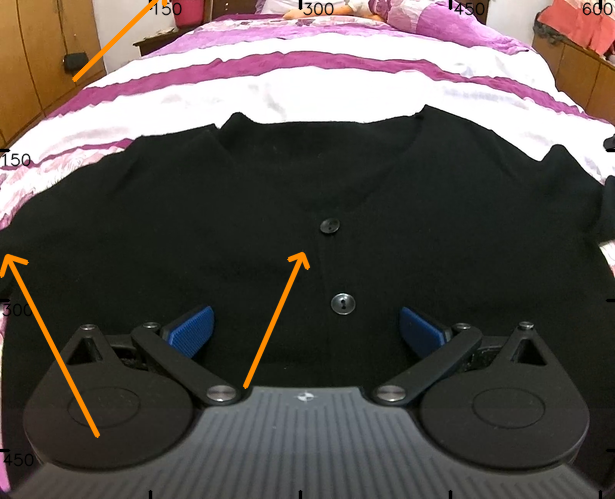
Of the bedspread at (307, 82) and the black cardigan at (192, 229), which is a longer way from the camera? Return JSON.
{"estimate": "bedspread"}

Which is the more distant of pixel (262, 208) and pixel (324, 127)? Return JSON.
{"estimate": "pixel (324, 127)"}

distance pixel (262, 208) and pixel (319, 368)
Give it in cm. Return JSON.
{"estimate_cm": 10.8}

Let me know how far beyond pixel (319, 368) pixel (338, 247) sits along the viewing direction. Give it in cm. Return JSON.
{"estimate_cm": 4.4}

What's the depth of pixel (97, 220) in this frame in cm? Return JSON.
{"estimate_cm": 17.8}

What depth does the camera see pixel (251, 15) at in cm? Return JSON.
{"estimate_cm": 125.1}

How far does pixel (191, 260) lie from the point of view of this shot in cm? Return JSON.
{"estimate_cm": 15.6}

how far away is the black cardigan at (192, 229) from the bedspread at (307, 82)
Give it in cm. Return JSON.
{"estimate_cm": 25.1}

